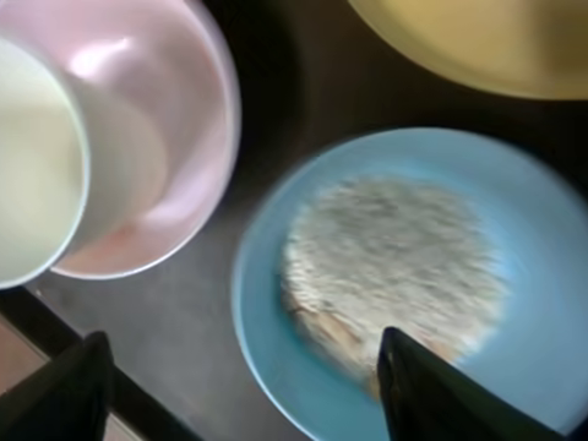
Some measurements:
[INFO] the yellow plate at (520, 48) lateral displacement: right 110 millimeters
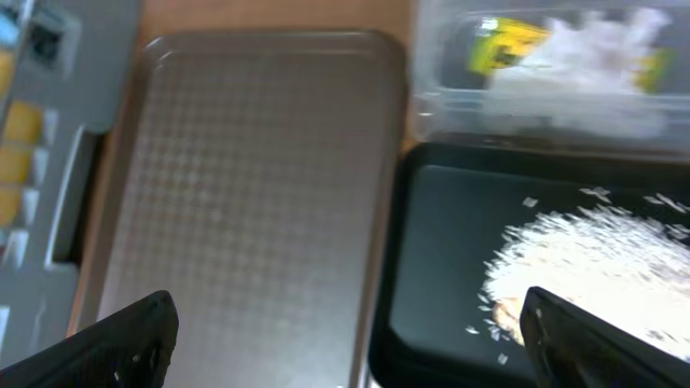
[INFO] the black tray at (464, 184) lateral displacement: right 101 millimeters
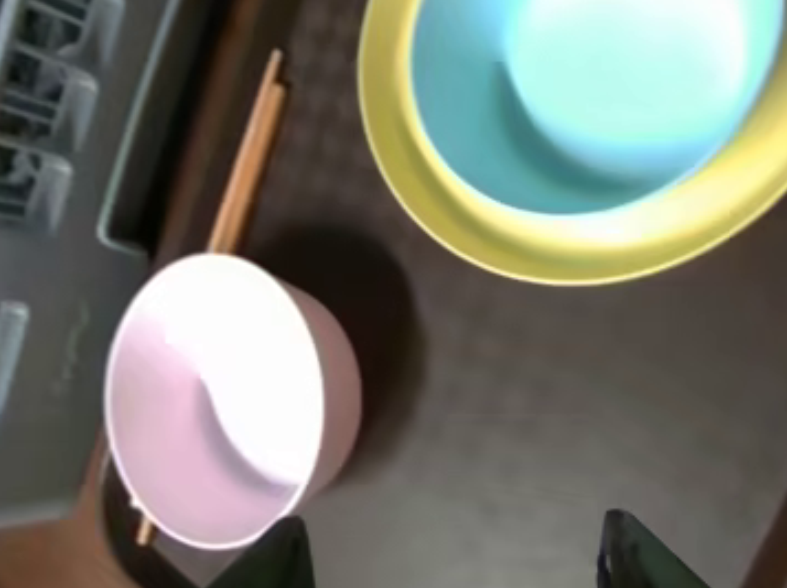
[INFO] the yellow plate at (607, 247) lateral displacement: right 58 millimeters
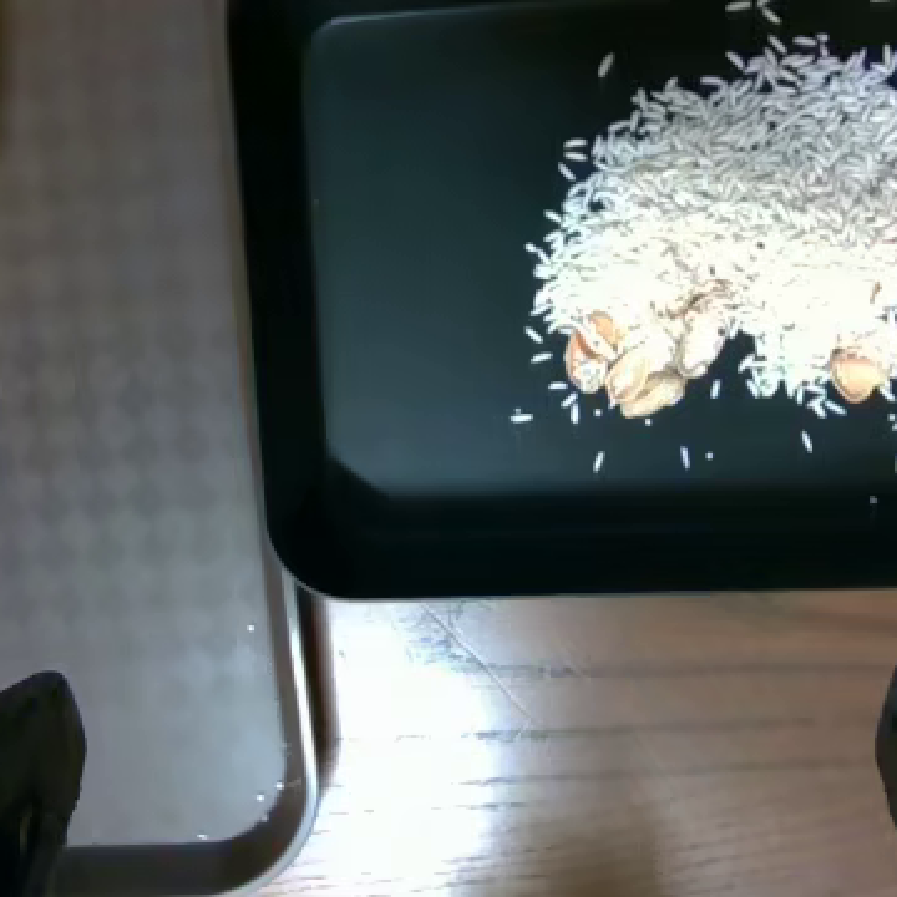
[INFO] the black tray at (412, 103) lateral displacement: left 18 millimeters
